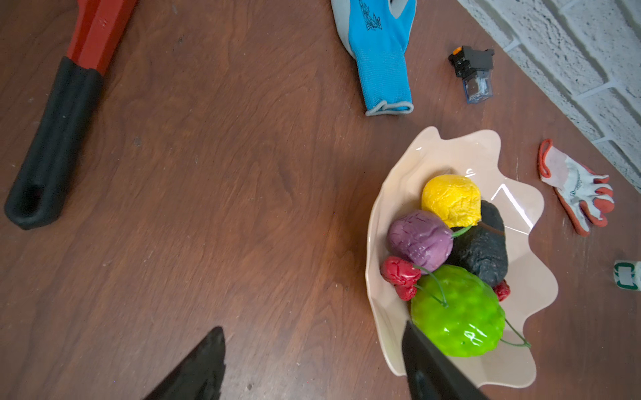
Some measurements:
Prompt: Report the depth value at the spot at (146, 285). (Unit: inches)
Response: Roughly 6.8 in

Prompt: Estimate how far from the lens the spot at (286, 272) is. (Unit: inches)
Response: Roughly 8.4 in

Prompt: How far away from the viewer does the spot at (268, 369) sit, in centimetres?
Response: Roughly 19.9 cm

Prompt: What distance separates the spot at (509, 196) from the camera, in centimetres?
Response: Roughly 27.4 cm

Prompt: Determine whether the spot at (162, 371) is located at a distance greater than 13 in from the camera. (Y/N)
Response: N

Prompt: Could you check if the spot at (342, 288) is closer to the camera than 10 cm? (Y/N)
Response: N

